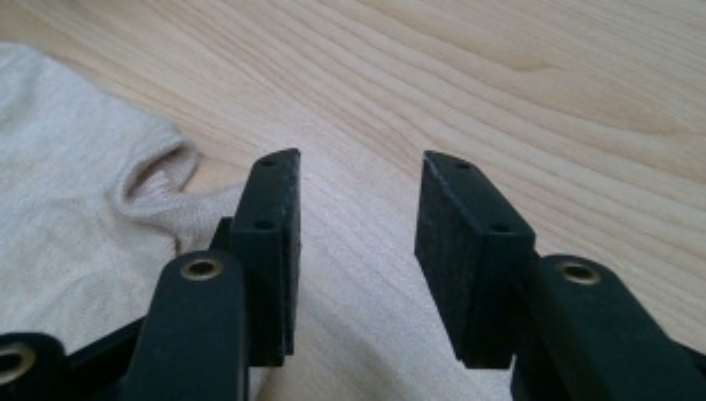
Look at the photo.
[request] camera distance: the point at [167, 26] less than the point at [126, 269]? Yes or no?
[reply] no
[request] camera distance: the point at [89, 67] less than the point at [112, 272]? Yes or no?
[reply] no
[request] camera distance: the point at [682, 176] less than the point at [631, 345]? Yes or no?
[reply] no
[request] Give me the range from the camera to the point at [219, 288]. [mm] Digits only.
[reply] 65
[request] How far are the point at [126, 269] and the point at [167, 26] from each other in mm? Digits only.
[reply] 115
